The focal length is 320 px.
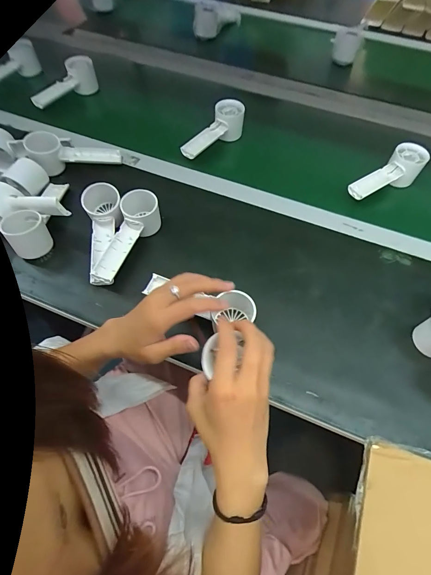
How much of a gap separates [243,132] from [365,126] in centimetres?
29.4

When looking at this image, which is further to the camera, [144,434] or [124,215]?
[144,434]

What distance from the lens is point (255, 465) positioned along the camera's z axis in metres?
0.28

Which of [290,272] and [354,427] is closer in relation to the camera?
[354,427]

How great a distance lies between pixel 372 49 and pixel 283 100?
0.39 m

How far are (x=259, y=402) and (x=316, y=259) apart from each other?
0.917 ft

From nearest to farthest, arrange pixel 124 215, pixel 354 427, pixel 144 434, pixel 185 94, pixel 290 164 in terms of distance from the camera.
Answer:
1. pixel 354 427
2. pixel 124 215
3. pixel 144 434
4. pixel 290 164
5. pixel 185 94

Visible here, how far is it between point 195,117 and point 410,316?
24.00 inches

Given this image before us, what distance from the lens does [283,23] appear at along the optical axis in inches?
36.78

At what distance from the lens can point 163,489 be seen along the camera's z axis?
16.52 inches

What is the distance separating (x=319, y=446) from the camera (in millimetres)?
742

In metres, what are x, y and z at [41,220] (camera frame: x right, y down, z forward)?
(-0.258, -0.099, 0.469)

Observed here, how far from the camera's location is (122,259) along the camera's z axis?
1.528 ft

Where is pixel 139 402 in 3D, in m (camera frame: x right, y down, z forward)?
(-0.129, 0.197, 0.540)

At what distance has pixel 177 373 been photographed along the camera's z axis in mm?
583

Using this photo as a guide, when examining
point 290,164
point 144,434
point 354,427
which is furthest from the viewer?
point 290,164

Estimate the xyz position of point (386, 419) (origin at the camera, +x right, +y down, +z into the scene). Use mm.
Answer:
(217, 167, 400)

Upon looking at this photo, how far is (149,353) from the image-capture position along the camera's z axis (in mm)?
318

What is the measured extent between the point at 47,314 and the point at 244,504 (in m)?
0.36

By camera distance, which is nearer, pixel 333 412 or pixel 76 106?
pixel 333 412

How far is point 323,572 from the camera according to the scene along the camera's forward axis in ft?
2.10

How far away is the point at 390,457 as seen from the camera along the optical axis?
0.902 feet

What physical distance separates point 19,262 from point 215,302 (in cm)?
34.2
